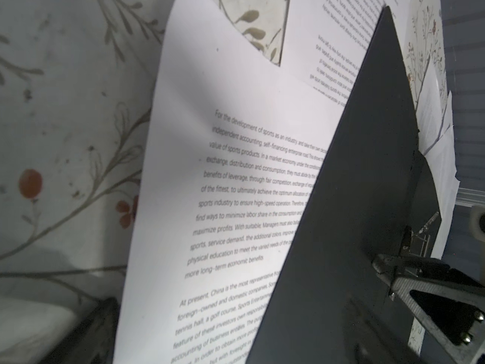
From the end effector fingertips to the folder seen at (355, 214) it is 0.194 m.
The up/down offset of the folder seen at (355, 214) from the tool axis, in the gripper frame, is 0.060 m down.
